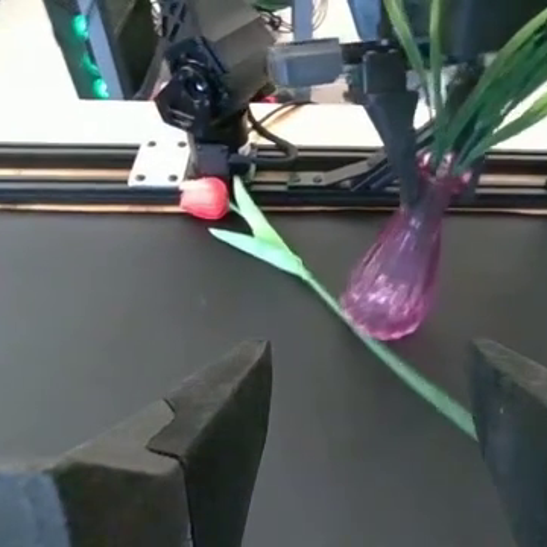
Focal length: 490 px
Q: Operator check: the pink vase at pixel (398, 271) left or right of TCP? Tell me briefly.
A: My answer: right.
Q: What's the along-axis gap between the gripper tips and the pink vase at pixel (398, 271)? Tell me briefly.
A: Roughly 0.207m ahead of the tips.
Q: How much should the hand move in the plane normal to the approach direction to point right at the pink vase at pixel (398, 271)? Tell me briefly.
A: Move the gripper 0.034m right and 0.050m down.
